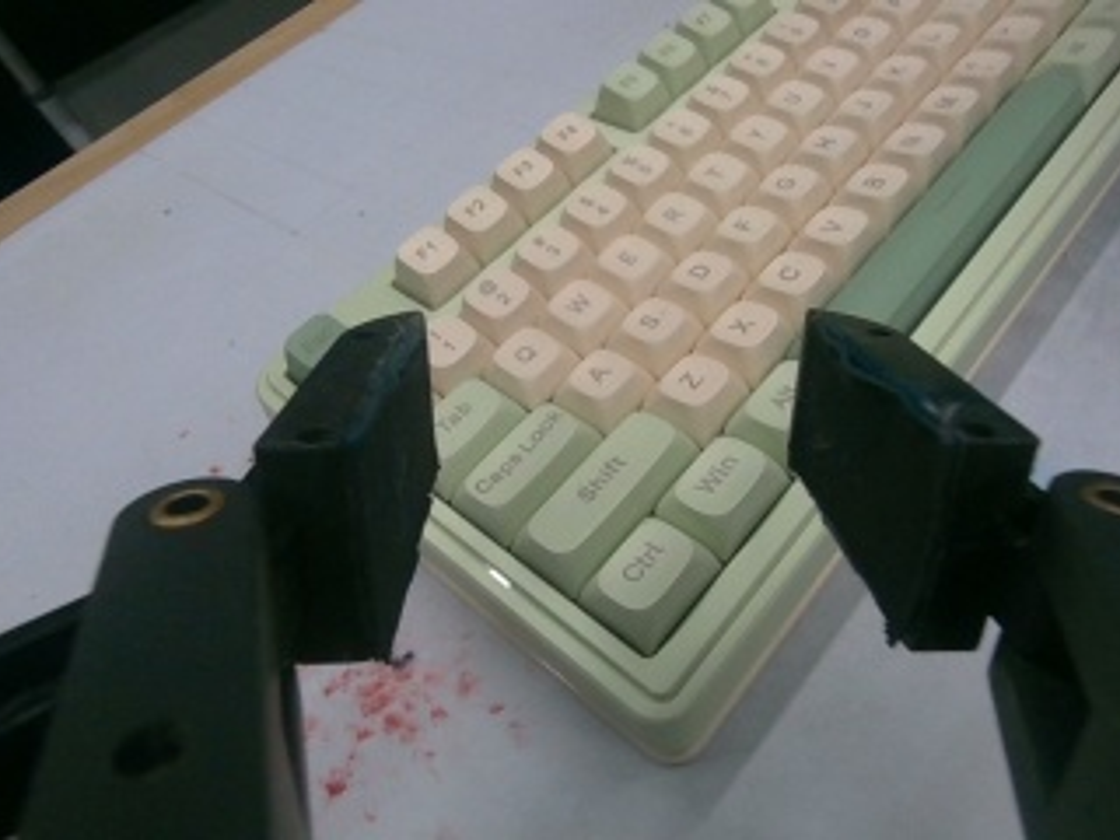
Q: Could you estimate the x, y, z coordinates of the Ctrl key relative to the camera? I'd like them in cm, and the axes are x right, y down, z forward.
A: (1.4, 3.1, 13.9)
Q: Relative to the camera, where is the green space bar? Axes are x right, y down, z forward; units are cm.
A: (7.7, -3.4, 17.1)
